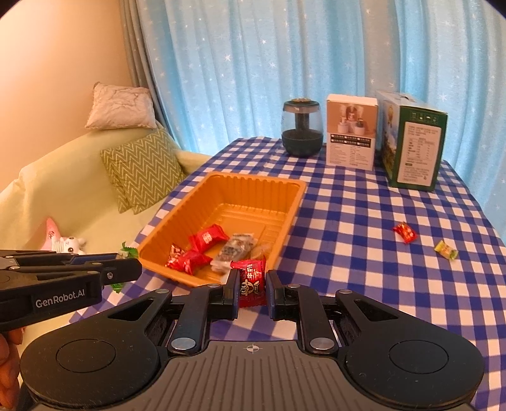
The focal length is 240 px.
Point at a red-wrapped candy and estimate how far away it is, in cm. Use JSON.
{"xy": [408, 234], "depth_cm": 36.6}
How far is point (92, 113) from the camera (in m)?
1.049
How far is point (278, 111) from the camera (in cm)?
97.0
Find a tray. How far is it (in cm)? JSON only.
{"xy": [261, 206], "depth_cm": 49.3}
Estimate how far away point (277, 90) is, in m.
0.902
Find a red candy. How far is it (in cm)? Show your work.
Location: (213, 234)
Opposite edges: (191, 247), (223, 230)
Span in pixels = sqrt((223 - 191)**2 + (247 - 230)**2) = 36 px
Real span ~ 6.6 cm
Distance = focal length * real span / span in pixels = 240 * 6.6 / 36 = 44.0 cm
